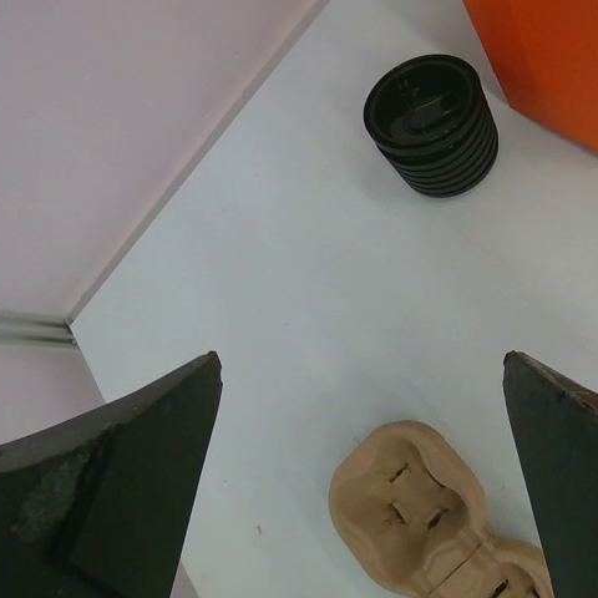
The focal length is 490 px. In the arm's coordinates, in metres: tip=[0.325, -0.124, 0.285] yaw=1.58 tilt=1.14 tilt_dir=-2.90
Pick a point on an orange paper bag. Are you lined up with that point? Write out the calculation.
Orange paper bag: at (594, 69)
Spot straight below the gripper: (514, 385)
Error right in the picture ≈ 0.080 m
Error up in the picture ≈ 0.178 m
Picture right, in the arm's axes = (cos(yaw), sin(yaw)) = (cos(1.58), sin(1.58)) = (-0.009, 1.000)
Picture up, in the arm's axes = (-sin(yaw), cos(yaw)) = (-1.000, -0.009)
Move = error right × picture right + error up × picture up = 0.080 × (-0.009, 1.000) + 0.178 × (-1.000, -0.009) = (-0.179, 0.078) m
New position = tip + move = (0.325, -0.124) + (-0.179, 0.078) = (0.146, -0.046) m
Length of the move = √((-0.179)² + 0.078²) = 0.195 m
Lined up (within 0.02 m)? 0.195 ≥ 0.02, so no
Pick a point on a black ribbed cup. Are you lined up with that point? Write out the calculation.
Black ribbed cup: at (429, 121)
Spot straight below the gripper: (514, 385)
Error right in the picture ≈ -0.038 m
Error up in the picture ≈ 0.203 m
Picture right, in the arm's axes = (cos(yaw), sin(yaw)) = (cos(1.58), sin(1.58)) = (-0.009, 1.000)
Picture up, in the arm's axes = (-sin(yaw), cos(yaw)) = (-1.000, -0.009)
Move = error right × picture right + error up × picture up = -0.038 × (-0.009, 1.000) + 0.203 × (-1.000, -0.009) = (-0.203, -0.040) m
New position = tip + move = (0.325, -0.124) + (-0.203, -0.040) = (0.122, -0.164) m
Length of the move = √((-0.203)² + (-0.040)²) = 0.207 m
Lined up (within 0.02 m)? 0.207 ≥ 0.02, so no
